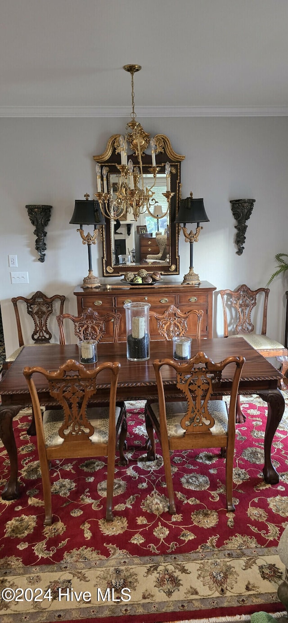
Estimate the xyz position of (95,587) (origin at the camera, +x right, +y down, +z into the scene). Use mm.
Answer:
(-217, 1230, 1722)

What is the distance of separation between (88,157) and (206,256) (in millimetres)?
1597

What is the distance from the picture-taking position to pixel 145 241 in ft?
13.4

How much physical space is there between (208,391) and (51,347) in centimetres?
133

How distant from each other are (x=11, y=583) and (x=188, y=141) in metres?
3.88

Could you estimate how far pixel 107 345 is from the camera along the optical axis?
281 centimetres

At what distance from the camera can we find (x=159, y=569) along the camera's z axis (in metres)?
1.80

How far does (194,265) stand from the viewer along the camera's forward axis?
421 centimetres

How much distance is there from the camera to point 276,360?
394 centimetres

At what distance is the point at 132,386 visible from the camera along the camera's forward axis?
2.14m

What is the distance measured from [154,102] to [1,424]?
3137 millimetres

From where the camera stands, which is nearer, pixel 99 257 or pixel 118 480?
pixel 118 480

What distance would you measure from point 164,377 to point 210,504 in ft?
2.54

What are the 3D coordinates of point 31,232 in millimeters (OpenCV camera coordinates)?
(-1170, -822, 4016)

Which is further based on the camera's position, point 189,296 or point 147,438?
point 189,296

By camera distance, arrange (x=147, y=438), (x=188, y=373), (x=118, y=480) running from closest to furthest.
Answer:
(x=188, y=373), (x=118, y=480), (x=147, y=438)

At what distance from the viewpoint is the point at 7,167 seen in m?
3.90

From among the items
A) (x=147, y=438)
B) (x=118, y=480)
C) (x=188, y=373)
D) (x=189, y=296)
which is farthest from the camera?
(x=189, y=296)

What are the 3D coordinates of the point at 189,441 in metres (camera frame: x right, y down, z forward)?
(0.25, 0.72, 2.12)

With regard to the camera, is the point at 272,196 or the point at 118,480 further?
the point at 272,196

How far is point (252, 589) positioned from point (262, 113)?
13.2ft

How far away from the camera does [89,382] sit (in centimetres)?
192

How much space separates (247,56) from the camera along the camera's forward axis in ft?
8.79
